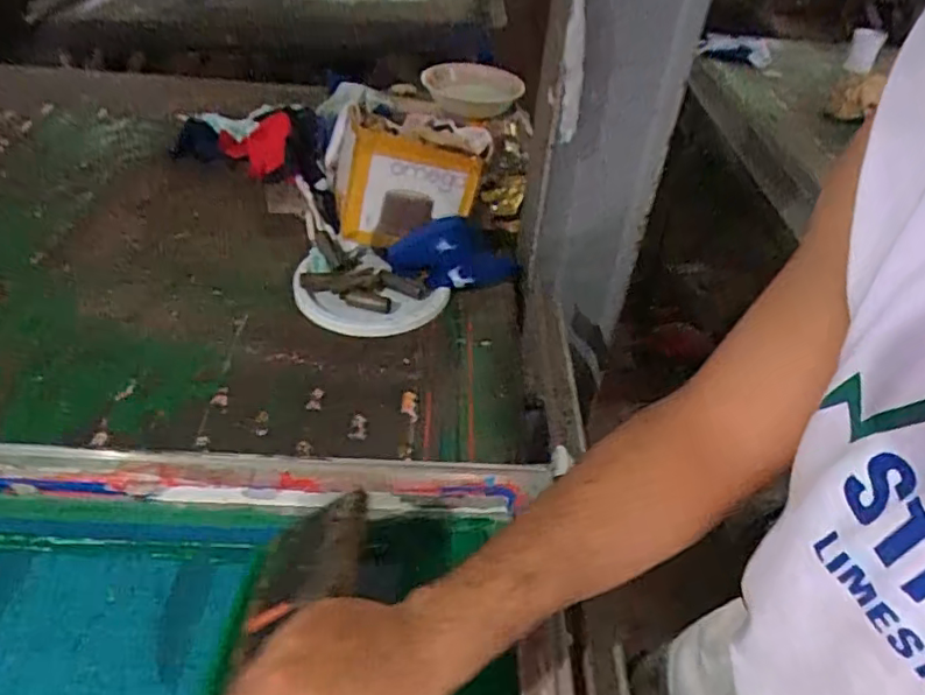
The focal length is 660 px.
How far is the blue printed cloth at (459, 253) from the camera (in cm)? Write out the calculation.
Edge pixels: (384, 259), (510, 250)
Real size ≈ 16.8 cm
Size in pixels = √((510 − 384)² + (259 − 250)²) = 126 px
Depth = focal length × real size ÷ size in pixels = 660 × 16.8 ÷ 126 = 88.0 cm
